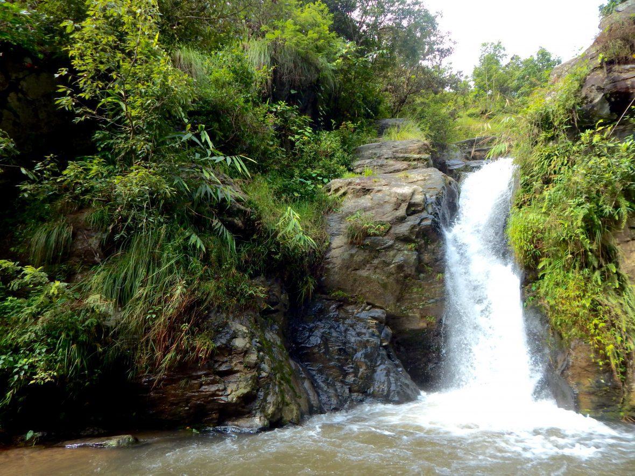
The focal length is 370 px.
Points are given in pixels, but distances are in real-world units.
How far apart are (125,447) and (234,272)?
237cm

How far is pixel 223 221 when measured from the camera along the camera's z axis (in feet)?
19.0

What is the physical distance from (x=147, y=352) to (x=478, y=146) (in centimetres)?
1220

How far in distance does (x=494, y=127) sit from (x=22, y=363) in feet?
34.2

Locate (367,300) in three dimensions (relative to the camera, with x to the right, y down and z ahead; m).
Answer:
(0.86, 1.09, 6.39)

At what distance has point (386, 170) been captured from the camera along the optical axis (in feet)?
30.1

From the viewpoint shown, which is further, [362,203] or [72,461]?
[362,203]

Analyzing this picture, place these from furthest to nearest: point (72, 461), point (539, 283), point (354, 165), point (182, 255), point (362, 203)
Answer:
1. point (354, 165)
2. point (362, 203)
3. point (539, 283)
4. point (182, 255)
5. point (72, 461)

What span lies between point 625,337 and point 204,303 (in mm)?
5759

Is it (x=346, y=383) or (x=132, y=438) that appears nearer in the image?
(x=132, y=438)

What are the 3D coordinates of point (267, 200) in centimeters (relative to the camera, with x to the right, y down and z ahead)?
(-90, -68, 662)

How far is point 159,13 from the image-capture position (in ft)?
16.5

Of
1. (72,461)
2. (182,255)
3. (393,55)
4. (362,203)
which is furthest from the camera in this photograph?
(393,55)

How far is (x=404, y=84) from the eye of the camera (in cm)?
1423

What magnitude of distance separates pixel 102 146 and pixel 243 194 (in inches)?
85.1

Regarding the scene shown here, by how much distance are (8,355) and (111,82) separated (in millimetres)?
3803

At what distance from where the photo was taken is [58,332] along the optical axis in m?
3.93

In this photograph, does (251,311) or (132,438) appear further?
(251,311)

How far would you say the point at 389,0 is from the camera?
13984mm

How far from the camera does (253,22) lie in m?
9.82

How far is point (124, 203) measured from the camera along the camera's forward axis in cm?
478

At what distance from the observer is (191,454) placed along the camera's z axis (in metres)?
3.71

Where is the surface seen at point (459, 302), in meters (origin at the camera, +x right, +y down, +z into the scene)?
(2.64, 1.20, 6.84)
